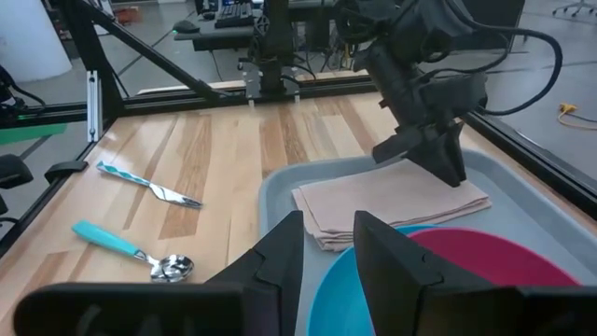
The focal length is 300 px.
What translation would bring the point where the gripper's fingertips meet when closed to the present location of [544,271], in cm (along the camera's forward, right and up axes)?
(16.3, 21.1, -7.2)

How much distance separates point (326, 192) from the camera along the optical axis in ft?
1.406

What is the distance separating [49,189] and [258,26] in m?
0.466

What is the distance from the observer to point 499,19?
137.56 inches

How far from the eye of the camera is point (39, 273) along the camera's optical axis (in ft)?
1.118

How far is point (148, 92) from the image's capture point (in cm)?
76.5

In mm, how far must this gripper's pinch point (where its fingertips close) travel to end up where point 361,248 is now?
18

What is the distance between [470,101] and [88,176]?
0.576 metres

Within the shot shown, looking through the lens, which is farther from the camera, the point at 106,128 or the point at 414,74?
the point at 106,128

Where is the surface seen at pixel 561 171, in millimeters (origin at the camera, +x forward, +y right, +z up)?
(430, 374, 0)

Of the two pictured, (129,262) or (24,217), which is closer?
(129,262)

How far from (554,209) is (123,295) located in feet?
1.500

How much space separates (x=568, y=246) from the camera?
1.115 ft

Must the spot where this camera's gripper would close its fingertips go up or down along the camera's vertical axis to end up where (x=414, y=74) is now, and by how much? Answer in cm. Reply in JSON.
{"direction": "up", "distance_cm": 13.9}

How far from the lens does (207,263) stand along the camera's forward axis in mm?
342

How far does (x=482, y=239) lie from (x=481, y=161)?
0.195 meters

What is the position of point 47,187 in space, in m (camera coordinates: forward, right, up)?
(0.489, -0.412, -0.026)

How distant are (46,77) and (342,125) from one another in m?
4.335

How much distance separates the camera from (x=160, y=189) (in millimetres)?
456

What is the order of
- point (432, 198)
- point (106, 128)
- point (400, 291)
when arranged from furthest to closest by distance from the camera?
point (106, 128), point (432, 198), point (400, 291)

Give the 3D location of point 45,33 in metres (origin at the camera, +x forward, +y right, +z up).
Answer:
(3.359, -2.851, 1.540)

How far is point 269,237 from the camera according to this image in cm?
8.2

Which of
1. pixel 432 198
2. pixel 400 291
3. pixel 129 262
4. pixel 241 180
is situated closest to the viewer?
pixel 400 291

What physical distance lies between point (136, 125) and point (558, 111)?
3.292 meters

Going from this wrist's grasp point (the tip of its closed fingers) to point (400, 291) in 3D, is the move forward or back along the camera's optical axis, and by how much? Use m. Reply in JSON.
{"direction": "back", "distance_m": 0.042}

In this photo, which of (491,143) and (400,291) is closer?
(400,291)

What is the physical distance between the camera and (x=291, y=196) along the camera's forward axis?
429mm
